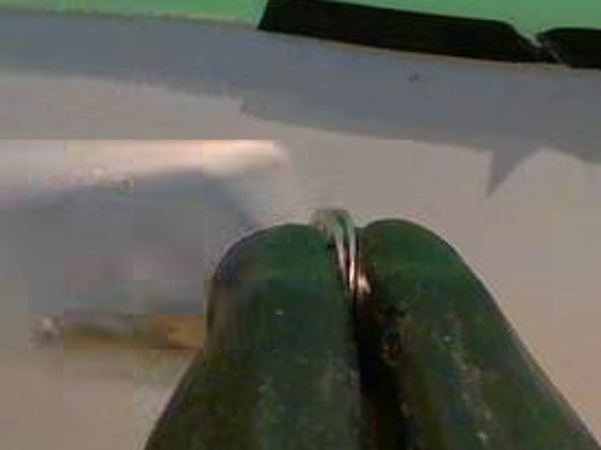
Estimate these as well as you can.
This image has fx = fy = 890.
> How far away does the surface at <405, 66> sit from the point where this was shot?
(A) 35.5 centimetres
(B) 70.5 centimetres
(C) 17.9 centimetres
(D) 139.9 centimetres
A
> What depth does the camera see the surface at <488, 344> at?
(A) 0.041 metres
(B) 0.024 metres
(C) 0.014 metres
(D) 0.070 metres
D
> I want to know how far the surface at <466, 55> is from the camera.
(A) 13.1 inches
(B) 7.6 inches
A
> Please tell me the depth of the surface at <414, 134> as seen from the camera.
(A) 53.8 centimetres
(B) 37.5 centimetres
B
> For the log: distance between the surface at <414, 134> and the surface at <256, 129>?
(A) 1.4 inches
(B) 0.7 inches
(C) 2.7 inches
C
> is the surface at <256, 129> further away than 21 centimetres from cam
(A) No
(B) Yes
B
